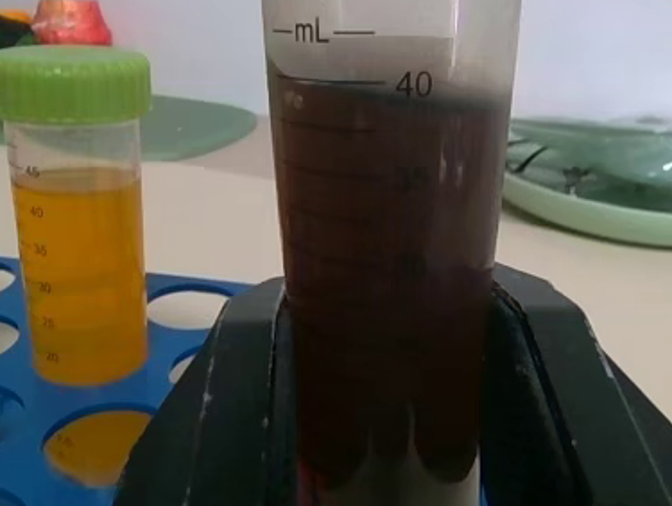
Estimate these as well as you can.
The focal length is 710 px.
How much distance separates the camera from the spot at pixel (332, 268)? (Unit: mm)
76 millimetres.
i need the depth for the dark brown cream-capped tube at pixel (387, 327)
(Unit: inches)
3.0 inches.
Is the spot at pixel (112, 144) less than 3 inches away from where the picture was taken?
No.
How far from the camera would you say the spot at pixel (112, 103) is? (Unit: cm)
13.8 centimetres.
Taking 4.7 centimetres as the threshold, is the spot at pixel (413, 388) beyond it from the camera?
Yes.
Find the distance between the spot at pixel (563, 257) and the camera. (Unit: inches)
14.7 inches.
